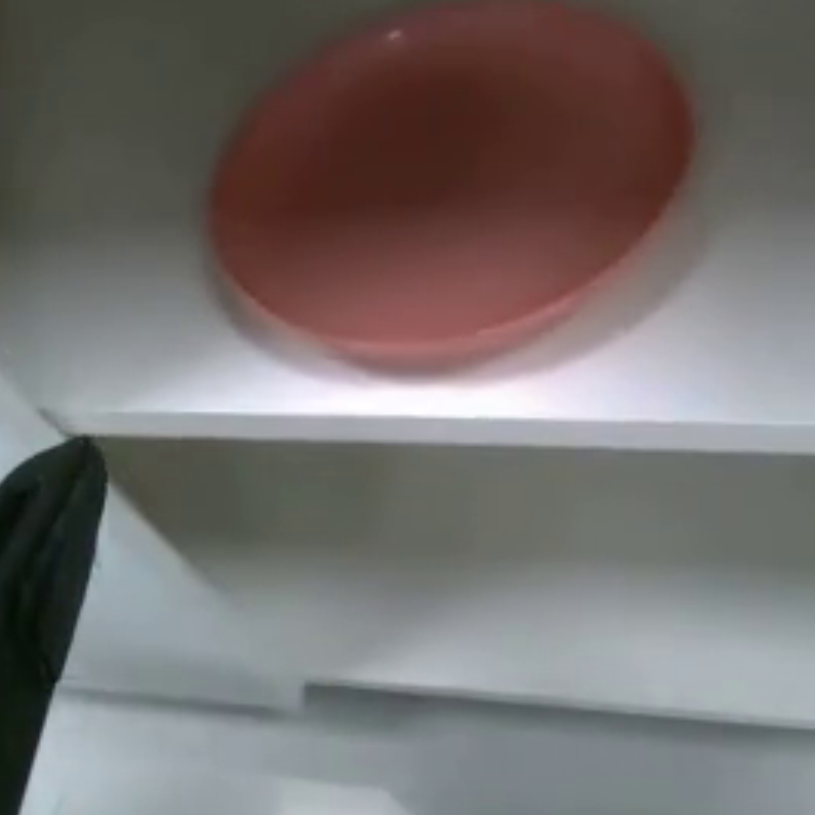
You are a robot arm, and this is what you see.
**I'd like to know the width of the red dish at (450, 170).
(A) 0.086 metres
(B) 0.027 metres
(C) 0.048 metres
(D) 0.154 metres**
D

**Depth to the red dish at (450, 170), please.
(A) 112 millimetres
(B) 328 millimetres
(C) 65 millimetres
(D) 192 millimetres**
B

